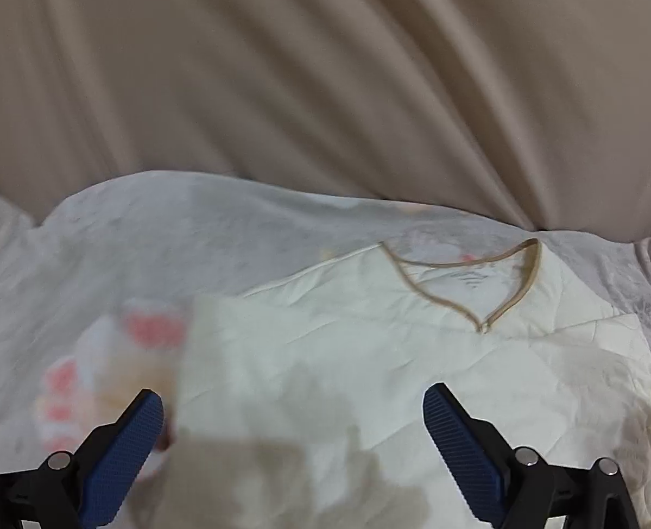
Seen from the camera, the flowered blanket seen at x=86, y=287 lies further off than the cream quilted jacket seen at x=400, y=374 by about 3.7 cm.
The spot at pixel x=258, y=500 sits 16.5 cm from the camera.
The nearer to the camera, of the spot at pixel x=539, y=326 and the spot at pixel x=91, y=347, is the spot at pixel x=91, y=347.
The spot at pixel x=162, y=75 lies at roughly 30.1 cm from the camera.
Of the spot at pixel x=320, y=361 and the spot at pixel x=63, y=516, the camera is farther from the spot at pixel x=320, y=361.
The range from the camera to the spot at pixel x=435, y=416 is 9.8 cm.
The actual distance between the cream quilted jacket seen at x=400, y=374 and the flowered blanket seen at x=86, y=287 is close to 31.2 cm.
